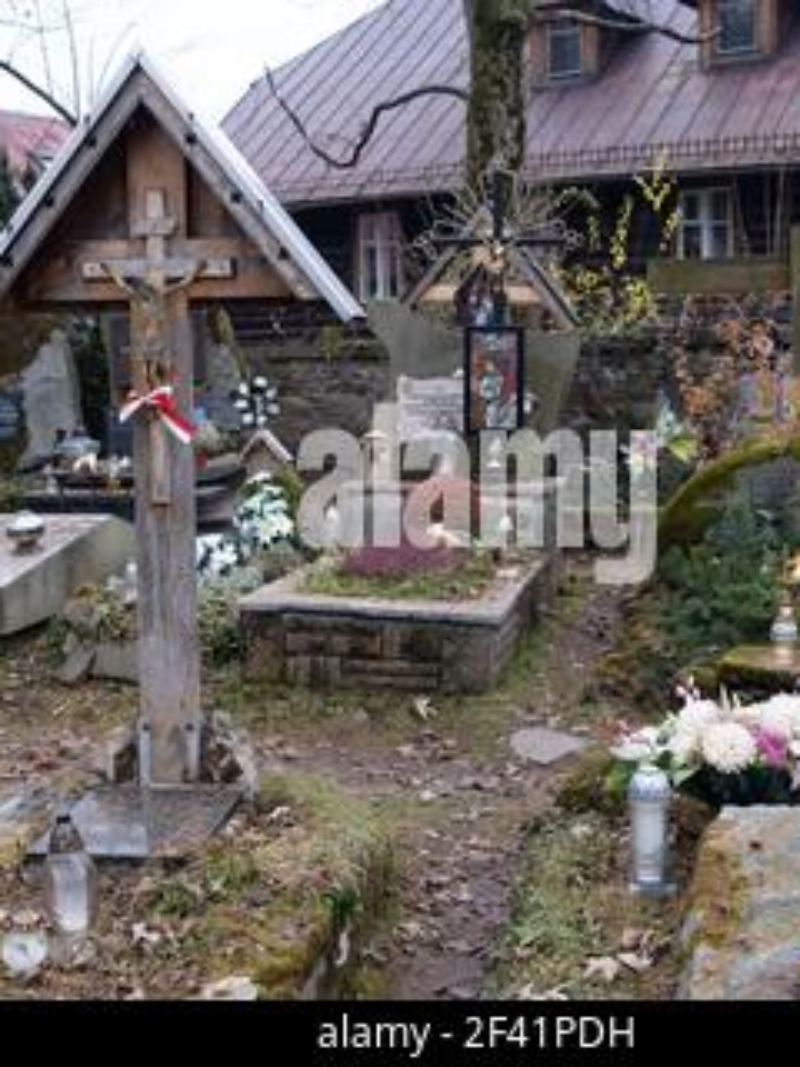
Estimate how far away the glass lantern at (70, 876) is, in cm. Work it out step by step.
Opposite edges: (66, 814), (75, 936)
Real span ≈ 33.2 cm
Span in pixels = √((75 − 66)² + (936 − 814)²) = 122 px
Focal length ≈ 1470 px
Distance = focal length × real span / span in pixels = 1470 × 33.2 / 122 = 400.0 cm
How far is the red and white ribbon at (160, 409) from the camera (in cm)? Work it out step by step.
Opposite edges: (118, 410), (196, 436)
Real span ≈ 27.6 cm
Span in pixels = √((196 − 118)² + (436 − 410)²) = 82 px
Distance = focal length × real span / span in pixels = 1470 × 27.6 / 82 = 494.8 cm
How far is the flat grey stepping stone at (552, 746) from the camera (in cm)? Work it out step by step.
Opposite edges: (510, 736), (582, 750)
Real span ≈ 35.3 cm
Span in pixels = √((582 − 510)² + (750 − 736)²) = 73 px
Distance = focal length × real span / span in pixels = 1470 × 35.3 / 73 = 710.8 cm
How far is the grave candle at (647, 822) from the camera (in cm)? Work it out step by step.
Opposite edges: (650, 765), (646, 894)
Real span ≈ 39.1 cm
Span in pixels = √((650 − 646)² + (894 − 765)²) = 129 px
Distance = focal length × real span / span in pixels = 1470 × 39.1 / 129 = 445.6 cm
